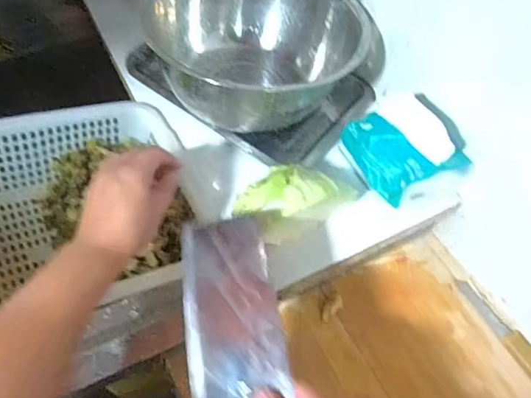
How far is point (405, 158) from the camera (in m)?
0.504
